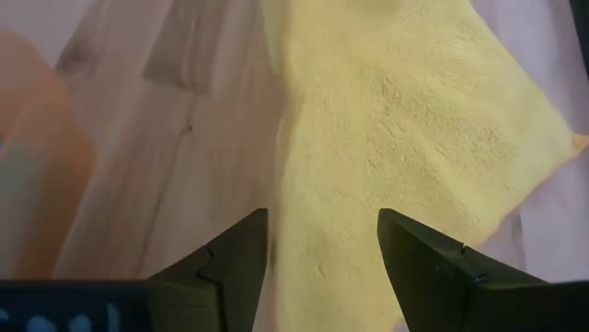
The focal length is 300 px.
For the fingers to point straight at the bright yellow microfiber towel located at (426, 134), how much horizontal and vertical travel is needed in inches? -> 3.1 right, then 0.2 up
What's the distance to the bright yellow microfiber towel from the camera position in inches? Digits only. -> 7.9
